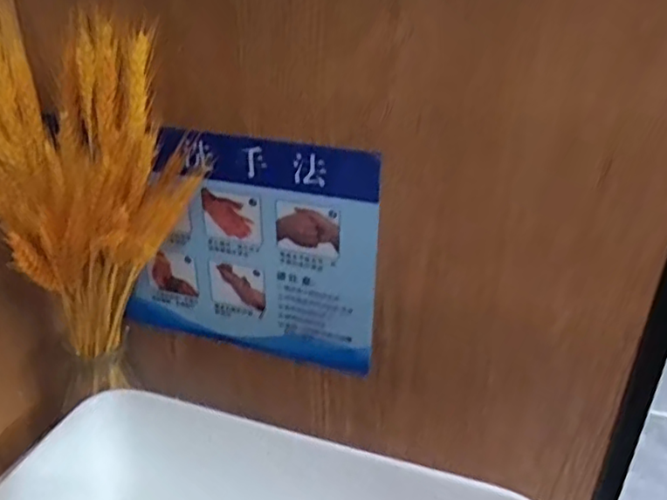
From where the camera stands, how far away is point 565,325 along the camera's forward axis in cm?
47.4

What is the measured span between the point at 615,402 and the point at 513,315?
0.344 ft

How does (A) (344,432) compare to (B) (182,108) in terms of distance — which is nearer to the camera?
(B) (182,108)

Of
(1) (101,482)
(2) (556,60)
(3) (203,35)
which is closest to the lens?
(2) (556,60)

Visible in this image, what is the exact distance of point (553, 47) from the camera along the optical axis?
350 millimetres

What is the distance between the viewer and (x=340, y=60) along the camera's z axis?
1.425 feet

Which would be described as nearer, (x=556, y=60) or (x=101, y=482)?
(x=556, y=60)

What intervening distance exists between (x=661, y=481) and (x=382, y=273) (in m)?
1.498

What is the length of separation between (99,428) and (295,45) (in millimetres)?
332

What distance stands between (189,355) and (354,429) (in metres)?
0.172

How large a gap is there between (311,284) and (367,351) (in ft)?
0.239

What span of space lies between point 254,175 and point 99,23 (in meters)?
0.152

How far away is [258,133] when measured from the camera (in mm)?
475

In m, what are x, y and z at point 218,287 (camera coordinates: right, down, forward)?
(-0.101, 0.033, 0.557)

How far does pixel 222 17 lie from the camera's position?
433mm

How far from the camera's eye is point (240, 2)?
42.7 cm

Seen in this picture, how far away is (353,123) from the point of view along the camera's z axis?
45.1 centimetres

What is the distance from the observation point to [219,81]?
0.462m

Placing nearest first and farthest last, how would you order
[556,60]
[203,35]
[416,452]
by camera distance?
[556,60] → [203,35] → [416,452]

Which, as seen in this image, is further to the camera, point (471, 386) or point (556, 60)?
point (471, 386)

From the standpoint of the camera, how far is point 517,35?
0.364 metres

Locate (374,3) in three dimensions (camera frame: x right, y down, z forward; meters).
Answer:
(0.025, -0.152, 0.406)

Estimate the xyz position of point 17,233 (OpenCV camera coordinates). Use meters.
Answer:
(-0.215, -0.011, 0.428)
